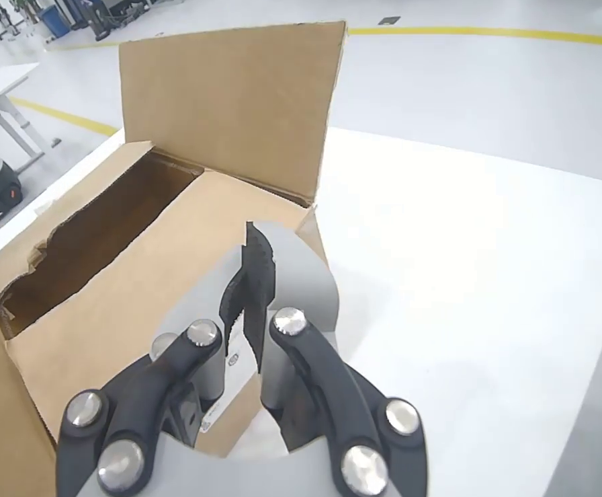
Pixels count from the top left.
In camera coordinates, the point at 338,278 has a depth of 39 cm.
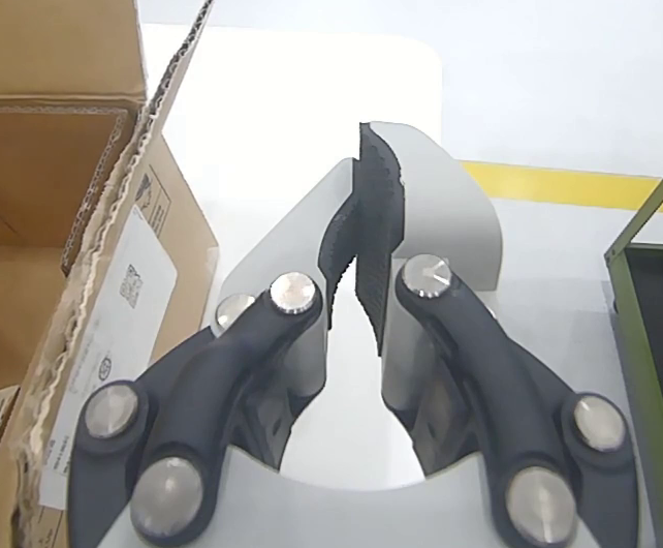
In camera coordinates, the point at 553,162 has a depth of 118 cm.
